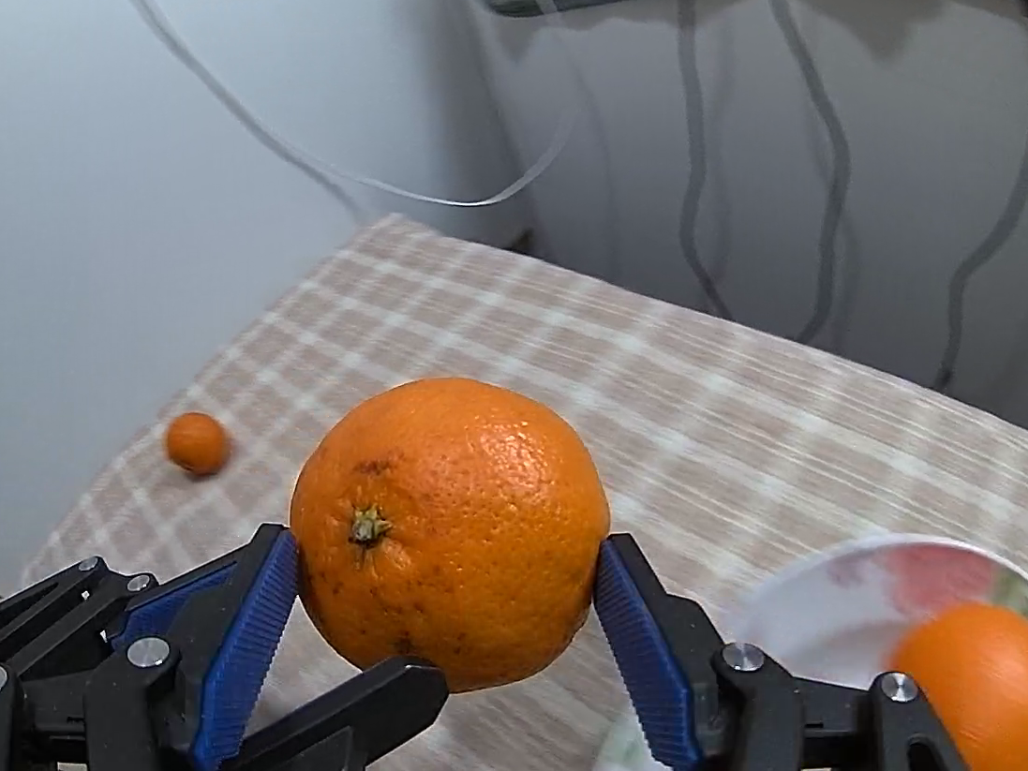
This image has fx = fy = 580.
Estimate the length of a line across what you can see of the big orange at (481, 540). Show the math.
Real span ≈ 6.5 cm
Opposite edges: (294, 491), (593, 570)
Span in pixels = √((593 - 294)² + (570 - 491)²) = 309 px
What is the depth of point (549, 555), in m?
0.103
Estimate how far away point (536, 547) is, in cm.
10.2
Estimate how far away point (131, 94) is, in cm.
30.3
